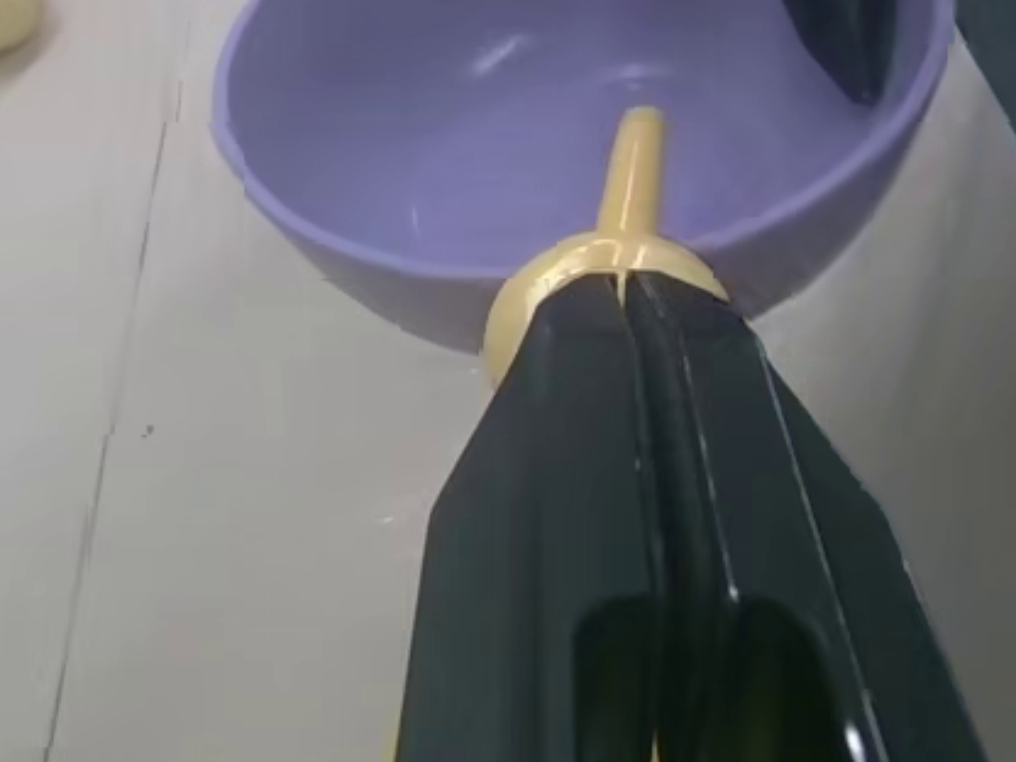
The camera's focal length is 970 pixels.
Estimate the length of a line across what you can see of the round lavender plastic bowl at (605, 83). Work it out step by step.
True size ≈ 12.9 cm
Endpoints: (216, 131), (949, 42)
Size in pixels = √((949 - 216)² + (131 - 42)²) = 738 px
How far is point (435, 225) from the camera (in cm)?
20.8
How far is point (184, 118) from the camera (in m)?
0.465
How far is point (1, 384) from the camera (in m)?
0.381
